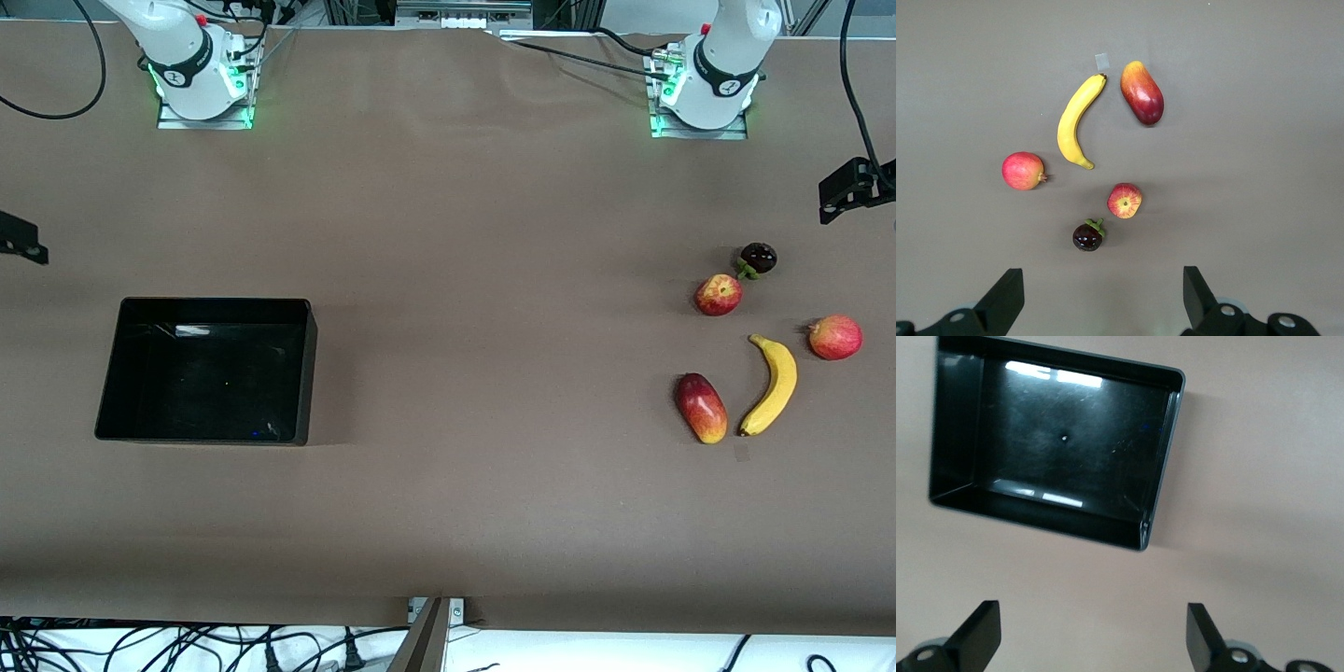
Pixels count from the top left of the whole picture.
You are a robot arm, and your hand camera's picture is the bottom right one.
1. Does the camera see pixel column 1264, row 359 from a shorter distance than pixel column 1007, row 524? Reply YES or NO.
YES
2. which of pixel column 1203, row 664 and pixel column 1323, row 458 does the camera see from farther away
pixel column 1323, row 458
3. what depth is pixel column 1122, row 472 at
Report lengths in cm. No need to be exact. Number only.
52
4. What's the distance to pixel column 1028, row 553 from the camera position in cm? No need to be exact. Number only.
57
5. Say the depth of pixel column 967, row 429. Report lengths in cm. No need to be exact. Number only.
50
